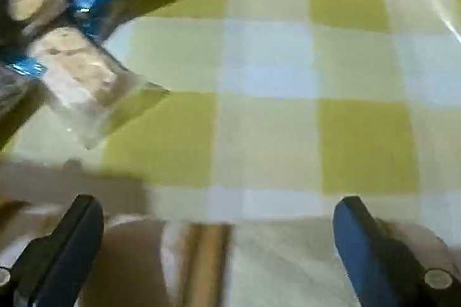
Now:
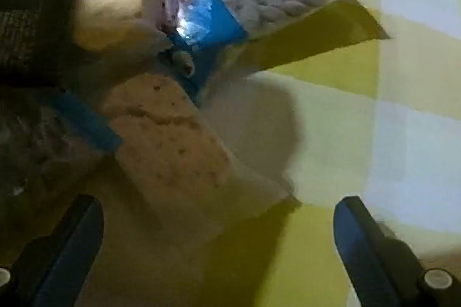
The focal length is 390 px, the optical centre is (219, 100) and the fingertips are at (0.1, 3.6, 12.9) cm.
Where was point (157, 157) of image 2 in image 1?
[67, 74]
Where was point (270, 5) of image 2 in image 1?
out of view
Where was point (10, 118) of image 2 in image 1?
out of view
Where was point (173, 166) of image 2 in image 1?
[77, 78]
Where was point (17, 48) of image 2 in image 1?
out of view
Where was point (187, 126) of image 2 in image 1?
[84, 53]
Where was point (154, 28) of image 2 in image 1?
out of view
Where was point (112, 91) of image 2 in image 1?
[37, 41]
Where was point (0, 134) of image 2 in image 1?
out of view
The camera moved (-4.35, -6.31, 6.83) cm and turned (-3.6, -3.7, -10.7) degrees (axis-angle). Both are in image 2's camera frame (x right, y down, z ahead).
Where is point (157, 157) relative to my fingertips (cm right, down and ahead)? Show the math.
Match in image 1: (67, 74)
Lens distortion: small
Corrected for the turn = (67, 74) rotated by (3.6, 3.7, 10.7) degrees = (104, 25)
Shift in y = 25 - 157 = -132 px
Pixels from centre = 25 - 100 = -75 px
Depth = (focal length * move down - pixels from centre * move ahead) / shift = (390 * (-6.31) - (-75) * 6.83) / (-132) = (-2460.9 - (-512.25)) / (-132) = -1948.65 / (-132) = 14.8 cm
Right of the camera = (x - centre x) * depth / focal length = (157 - 219) * 14.8 / 390 = -2.4 cm
Down from the camera = (y - centre y) * depth / focal length = (157 - 100) * 14.8 / 390 = 2.2 cm
Offset = (right, down, depth) - fingertips = (-2.4, 2.2, 14.8) - (0.1, 3.6, 12.9) = (-2.5, -1.4, 1.9) cm
Between the fingers? no
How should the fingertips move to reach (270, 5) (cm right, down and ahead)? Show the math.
Match in image 1: out of view, so can't triangulate
Estimated depth: about 15.6 cm
Right of the camera = (x - centre x) * depth / focal length = (270 - 219) * 15.6 / 390 = 2.0 cm
Down from the camera = (y - centre y) * depth / focal length = (5 - 100) * 15.6 / 390 = -3.8 cm
Offset = (right, down, depth) - fingertips = (2.0, -3.8, 15.6) - (0.1, 3.6, 12.9) = (1.9, -7.4, 2.7) cm
Between the fingers? no
